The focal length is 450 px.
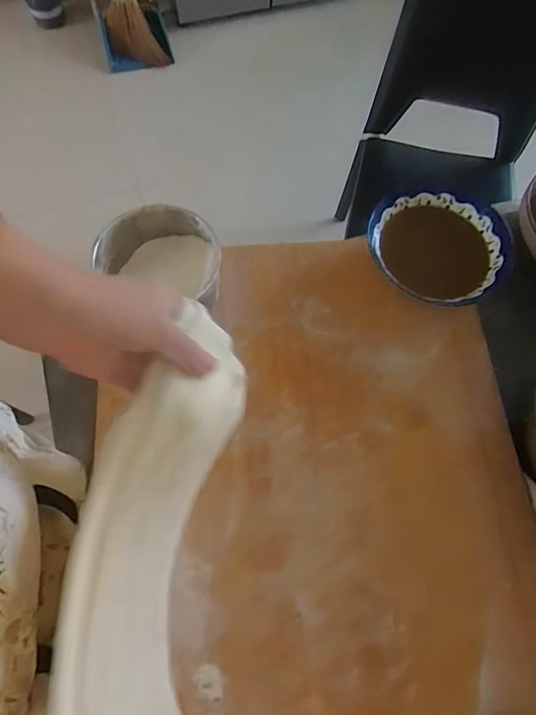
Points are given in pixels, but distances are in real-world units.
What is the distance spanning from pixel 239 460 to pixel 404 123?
3.723 ft

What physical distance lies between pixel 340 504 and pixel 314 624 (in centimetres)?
13.5

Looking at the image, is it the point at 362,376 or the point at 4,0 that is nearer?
the point at 362,376

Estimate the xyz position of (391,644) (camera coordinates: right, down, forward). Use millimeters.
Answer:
(137, 320, 493)

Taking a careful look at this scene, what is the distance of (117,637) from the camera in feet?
1.034

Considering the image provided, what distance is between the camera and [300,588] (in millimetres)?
514

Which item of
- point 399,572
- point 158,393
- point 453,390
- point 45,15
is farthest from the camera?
point 45,15

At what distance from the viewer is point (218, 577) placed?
0.515 m

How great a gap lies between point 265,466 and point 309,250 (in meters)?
0.317

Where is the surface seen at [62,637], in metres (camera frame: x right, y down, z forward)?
(-0.141, 0.191, 0.307)

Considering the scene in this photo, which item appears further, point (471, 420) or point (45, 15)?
point (45, 15)

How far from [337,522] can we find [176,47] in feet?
6.809

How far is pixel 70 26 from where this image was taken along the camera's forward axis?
2.020 metres

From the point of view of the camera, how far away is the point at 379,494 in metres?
0.557

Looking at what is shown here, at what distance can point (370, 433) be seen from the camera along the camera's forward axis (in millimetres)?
578

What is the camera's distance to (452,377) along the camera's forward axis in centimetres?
60.3

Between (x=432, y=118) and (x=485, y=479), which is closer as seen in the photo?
(x=485, y=479)

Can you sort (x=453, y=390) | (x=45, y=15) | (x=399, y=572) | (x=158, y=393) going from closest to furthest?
(x=158, y=393) < (x=399, y=572) < (x=453, y=390) < (x=45, y=15)

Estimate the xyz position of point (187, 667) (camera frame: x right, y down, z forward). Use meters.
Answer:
(-0.084, 0.324, 0.467)

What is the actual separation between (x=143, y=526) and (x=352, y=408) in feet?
1.066

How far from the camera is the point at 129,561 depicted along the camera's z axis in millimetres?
338

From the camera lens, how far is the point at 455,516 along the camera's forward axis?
55.2cm

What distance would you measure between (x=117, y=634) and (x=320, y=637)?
26.9 centimetres
